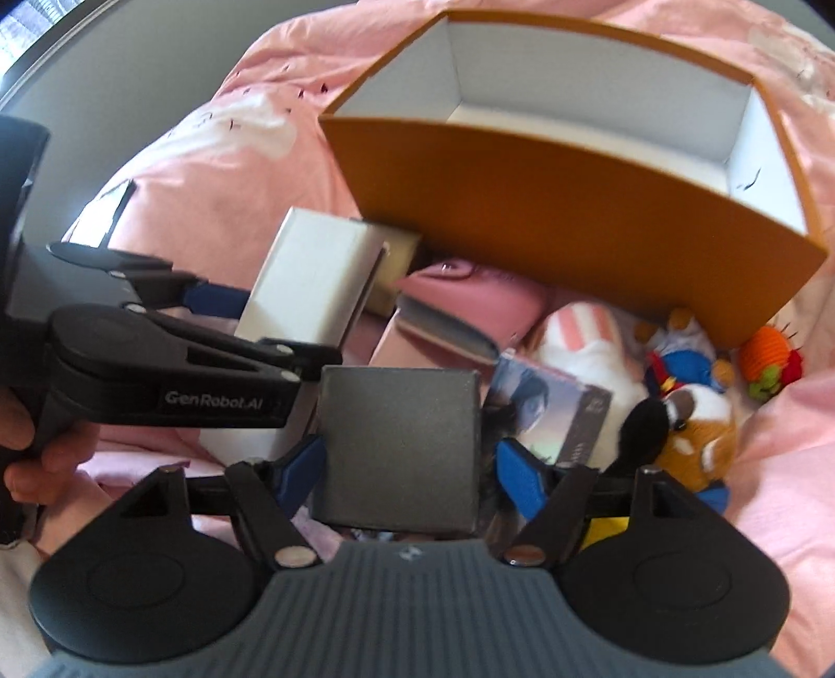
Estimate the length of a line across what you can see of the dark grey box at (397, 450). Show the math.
Real span ≈ 6.2 cm
Opposite edges: (393, 531), (402, 368)
Span in the image = √((402 − 393)² + (531 − 368)²) = 163 px
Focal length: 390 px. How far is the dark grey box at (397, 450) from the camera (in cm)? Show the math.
Depth = focal length × real span ÷ span in the image = 390 × 6.2 ÷ 163 = 14.8 cm
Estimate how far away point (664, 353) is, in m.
0.205
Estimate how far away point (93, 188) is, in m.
0.857
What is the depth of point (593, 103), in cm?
29.6
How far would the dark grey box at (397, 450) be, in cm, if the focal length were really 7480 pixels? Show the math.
Depth = focal length × real span ÷ span in the image = 7480 × 6.2 ÷ 163 = 284.5 cm
